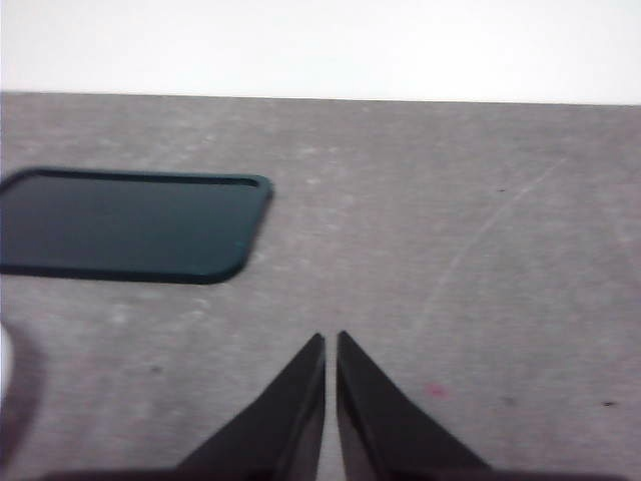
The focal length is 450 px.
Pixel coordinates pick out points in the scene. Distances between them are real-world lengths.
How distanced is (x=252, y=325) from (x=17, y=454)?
135mm

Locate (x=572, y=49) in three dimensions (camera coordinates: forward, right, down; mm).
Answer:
(626, 337, -262)

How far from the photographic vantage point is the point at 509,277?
0.33m

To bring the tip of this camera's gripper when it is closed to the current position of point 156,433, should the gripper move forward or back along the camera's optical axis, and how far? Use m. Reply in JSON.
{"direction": "forward", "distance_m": 0.105}

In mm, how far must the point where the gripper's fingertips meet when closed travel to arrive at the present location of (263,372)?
149

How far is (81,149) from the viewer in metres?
0.53

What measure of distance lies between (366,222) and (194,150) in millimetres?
245

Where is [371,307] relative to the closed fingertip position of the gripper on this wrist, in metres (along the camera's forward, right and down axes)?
(0.181, 0.028, 0.016)

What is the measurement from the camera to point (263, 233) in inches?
14.92

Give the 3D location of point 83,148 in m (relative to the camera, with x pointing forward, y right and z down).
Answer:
(0.529, -0.285, -0.105)

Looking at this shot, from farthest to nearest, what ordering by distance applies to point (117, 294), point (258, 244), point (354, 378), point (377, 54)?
point (377, 54) → point (258, 244) → point (117, 294) → point (354, 378)

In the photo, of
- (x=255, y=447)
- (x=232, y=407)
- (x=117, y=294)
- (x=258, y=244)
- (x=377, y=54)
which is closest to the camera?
(x=255, y=447)

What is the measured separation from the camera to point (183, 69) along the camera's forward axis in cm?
68.0

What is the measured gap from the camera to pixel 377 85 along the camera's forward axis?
67.2 cm

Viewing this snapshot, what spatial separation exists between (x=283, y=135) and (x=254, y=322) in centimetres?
32.8

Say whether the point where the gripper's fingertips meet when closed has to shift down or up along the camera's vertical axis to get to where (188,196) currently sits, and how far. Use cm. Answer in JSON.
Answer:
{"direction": "up", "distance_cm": 6.9}

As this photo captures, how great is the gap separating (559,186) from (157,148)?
1.440 feet

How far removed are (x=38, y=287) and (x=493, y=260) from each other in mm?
335

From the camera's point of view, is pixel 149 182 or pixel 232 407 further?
pixel 149 182

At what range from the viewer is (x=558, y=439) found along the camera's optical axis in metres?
0.23

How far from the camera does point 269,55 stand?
2.165 ft

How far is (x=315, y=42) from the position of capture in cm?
64.6

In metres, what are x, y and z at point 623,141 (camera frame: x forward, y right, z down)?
(0.552, 0.359, -0.119)

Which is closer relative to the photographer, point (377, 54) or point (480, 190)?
point (480, 190)

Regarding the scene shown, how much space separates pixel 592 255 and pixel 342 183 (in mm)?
228

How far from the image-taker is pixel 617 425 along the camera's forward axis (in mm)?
231

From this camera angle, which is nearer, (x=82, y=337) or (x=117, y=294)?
(x=82, y=337)
